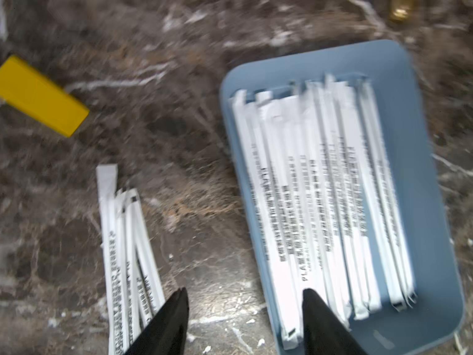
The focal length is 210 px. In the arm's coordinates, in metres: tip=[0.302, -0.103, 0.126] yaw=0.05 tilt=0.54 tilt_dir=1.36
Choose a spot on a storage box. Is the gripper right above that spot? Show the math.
Storage box: at (430, 272)
Where the gripper would land: (222, 240)
Offset right in the picture ≈ 0.217 m
Offset up in the picture ≈ -0.035 m
Picture right, in the arm's axes = (cos(yaw), sin(yaw)) = (cos(0.05), sin(0.05)) = (0.999, 0.050)
Picture up, in the arm's axes = (-sin(yaw), cos(yaw)) = (-0.050, 0.999)
Move = offset right × picture right + offset up × picture up = 0.217 × (0.999, 0.050) + (-0.035) × (-0.050, 0.999) = (0.219, -0.024) m
New position = tip + move = (0.302, -0.103) + (0.219, -0.024) = (0.521, -0.127) m
Distance to move = √(0.219² + (-0.024)²) = 0.220 m
Lined up (within 0.02 m)? 0.220 ≥ 0.02, so no
